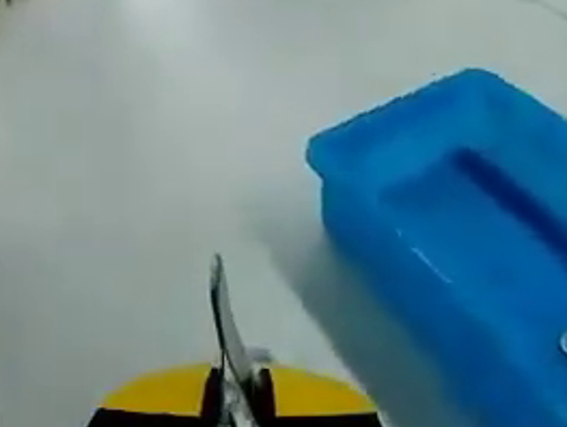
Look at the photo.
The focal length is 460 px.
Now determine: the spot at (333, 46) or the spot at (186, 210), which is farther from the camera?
the spot at (333, 46)

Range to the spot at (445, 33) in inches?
14.5 in

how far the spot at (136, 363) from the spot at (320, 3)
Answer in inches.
15.2 in

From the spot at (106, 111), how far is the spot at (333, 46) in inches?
7.5 in

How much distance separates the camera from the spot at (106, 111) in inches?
12.5 in

